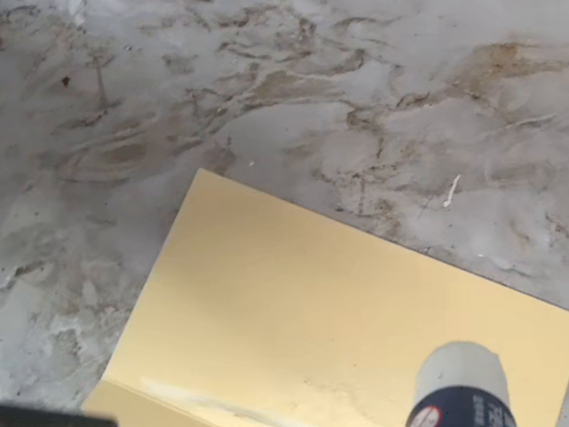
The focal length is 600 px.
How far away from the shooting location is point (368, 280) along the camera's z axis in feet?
1.00

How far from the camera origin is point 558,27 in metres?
0.30

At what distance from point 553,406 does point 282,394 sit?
5.21 inches

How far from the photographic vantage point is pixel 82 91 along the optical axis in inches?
15.29

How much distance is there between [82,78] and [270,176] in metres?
0.13

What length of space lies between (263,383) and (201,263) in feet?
0.22

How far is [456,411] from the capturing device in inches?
4.61

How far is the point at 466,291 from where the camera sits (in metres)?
0.29

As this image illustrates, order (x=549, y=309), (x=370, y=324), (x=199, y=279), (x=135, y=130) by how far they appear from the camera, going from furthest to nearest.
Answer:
(x=135, y=130) > (x=199, y=279) > (x=370, y=324) > (x=549, y=309)

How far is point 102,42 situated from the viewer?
0.39 meters

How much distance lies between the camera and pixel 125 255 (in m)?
0.35

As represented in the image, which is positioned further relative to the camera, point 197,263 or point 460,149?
point 197,263

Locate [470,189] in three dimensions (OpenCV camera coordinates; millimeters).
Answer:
(97, -12, 299)

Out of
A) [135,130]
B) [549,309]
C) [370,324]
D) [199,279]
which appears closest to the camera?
[549,309]

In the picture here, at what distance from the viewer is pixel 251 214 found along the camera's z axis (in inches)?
13.22

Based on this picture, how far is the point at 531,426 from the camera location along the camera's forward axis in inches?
10.35

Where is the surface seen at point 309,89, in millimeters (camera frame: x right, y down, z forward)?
(17, -65, 343)

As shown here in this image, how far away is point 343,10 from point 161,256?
0.16 m

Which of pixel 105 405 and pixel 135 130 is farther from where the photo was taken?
pixel 135 130

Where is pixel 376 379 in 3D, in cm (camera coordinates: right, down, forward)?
(4.6, 7.6, 29.3)

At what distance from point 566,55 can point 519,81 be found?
0.03 m

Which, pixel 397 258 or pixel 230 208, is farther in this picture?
pixel 230 208

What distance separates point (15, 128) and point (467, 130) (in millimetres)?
255
